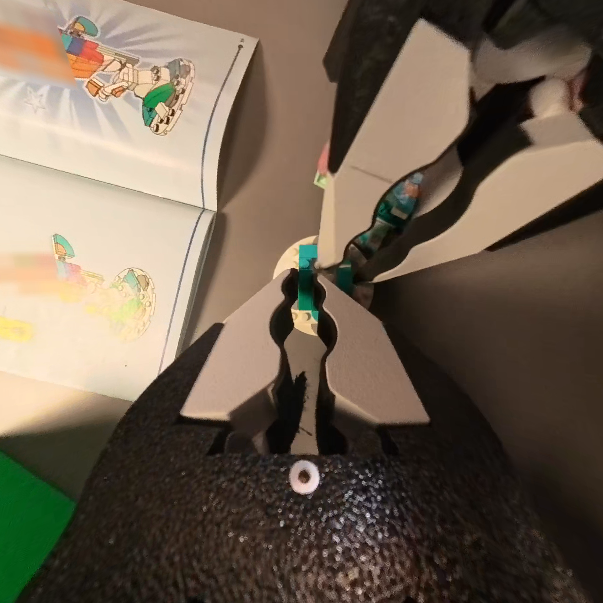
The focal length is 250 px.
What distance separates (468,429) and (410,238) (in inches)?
2.92

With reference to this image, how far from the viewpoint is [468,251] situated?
3.94 inches

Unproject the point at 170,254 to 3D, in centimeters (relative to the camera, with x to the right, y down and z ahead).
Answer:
(-7.8, -2.8, 15.1)

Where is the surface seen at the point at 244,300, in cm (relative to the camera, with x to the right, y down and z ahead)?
(-3.6, -0.1, 16.2)

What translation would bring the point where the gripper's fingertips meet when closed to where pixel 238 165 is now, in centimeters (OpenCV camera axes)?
(-4.1, -7.3, 1.1)

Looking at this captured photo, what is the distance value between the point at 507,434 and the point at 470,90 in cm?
19.6

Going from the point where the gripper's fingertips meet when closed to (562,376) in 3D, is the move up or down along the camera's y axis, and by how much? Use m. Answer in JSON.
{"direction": "down", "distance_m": 0.064}

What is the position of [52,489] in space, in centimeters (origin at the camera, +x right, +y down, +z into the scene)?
(-14.9, 11.3, 15.2)

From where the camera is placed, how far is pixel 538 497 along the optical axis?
164 mm

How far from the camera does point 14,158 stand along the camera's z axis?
0.153m

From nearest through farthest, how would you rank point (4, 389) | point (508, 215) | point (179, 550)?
point (179, 550) → point (508, 215) → point (4, 389)

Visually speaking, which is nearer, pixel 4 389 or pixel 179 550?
pixel 179 550

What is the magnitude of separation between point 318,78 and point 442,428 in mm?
207

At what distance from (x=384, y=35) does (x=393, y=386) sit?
8.5 cm

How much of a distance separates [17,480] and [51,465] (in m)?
0.014

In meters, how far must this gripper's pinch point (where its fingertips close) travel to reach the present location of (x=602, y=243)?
0.203

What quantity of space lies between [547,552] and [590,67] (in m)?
0.104

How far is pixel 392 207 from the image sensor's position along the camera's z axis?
0.153m

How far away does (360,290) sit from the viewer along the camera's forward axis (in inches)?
6.10

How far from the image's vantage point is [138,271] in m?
0.151

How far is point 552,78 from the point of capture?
0.072 metres

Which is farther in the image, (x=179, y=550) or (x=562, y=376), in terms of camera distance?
(x=562, y=376)

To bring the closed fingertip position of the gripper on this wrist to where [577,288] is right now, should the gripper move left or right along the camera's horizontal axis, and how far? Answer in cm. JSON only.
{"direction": "right", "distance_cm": 18.4}

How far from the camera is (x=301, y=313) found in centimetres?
15.4

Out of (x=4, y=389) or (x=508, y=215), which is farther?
(x=4, y=389)

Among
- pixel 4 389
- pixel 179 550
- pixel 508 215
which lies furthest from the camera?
pixel 4 389

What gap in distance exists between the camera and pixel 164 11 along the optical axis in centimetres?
16.3
